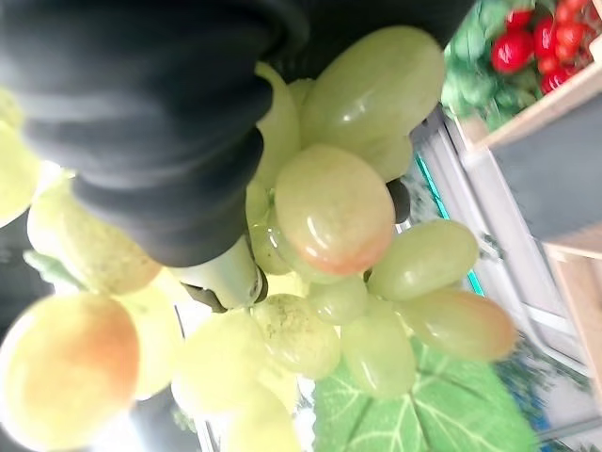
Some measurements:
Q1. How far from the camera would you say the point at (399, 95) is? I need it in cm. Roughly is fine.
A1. 8 centimetres

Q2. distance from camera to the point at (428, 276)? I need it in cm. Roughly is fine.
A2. 10 centimetres

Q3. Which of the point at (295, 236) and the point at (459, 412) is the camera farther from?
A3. the point at (459, 412)

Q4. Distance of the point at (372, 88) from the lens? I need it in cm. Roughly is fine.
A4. 8 centimetres

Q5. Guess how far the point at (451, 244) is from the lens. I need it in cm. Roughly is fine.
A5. 10 centimetres

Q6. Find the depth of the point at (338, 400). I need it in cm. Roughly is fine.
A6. 10 centimetres

